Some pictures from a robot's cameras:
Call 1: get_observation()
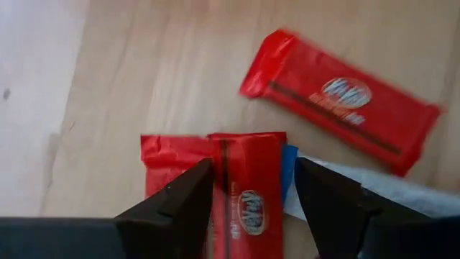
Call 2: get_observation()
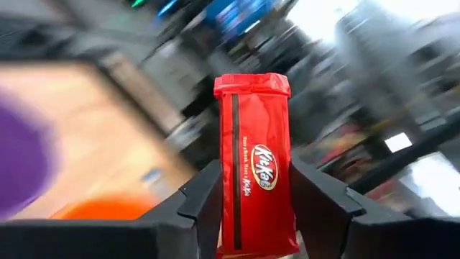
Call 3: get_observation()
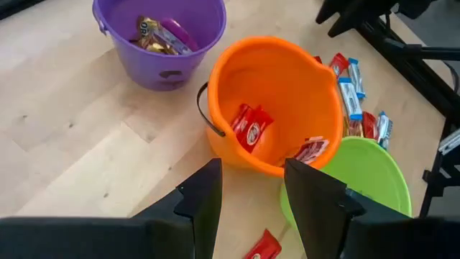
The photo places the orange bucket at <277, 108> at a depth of 37 cm.
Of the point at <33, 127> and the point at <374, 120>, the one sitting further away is the point at <374, 120>.
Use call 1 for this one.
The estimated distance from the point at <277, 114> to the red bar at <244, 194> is 4 cm.
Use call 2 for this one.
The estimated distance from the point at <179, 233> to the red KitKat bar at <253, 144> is 6 cm.
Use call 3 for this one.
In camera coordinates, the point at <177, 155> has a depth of 34 cm.
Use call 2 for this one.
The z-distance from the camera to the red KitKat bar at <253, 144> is 10 cm.
